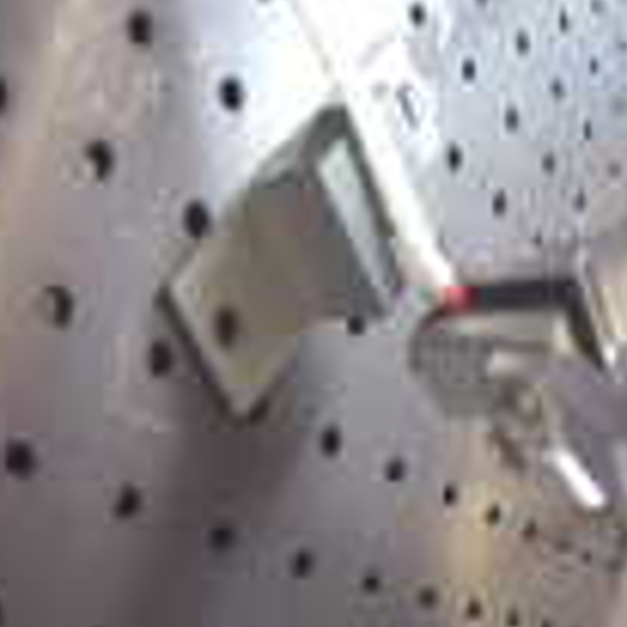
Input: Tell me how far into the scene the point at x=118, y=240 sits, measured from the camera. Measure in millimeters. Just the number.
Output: 127
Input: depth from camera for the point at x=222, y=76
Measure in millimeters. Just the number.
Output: 141
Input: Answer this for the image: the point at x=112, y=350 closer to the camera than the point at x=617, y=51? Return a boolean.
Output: true
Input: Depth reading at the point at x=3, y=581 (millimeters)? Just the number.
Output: 112
